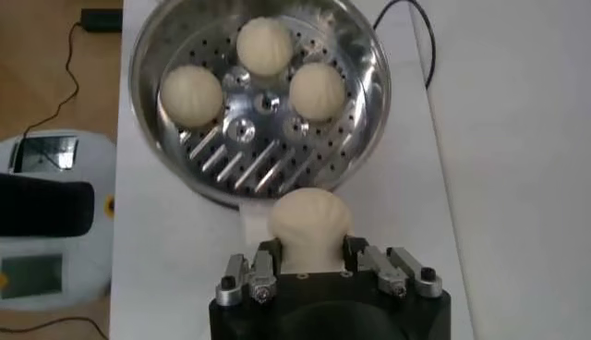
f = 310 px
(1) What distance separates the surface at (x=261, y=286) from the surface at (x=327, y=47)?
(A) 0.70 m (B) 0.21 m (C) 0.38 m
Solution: C
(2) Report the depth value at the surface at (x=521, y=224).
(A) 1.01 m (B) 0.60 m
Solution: B
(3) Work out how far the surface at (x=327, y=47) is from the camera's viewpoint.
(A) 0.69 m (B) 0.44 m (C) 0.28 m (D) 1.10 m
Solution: B
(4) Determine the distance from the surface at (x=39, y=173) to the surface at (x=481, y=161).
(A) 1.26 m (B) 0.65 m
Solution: A
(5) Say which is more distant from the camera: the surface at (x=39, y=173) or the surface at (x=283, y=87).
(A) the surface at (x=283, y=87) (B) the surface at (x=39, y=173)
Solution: B
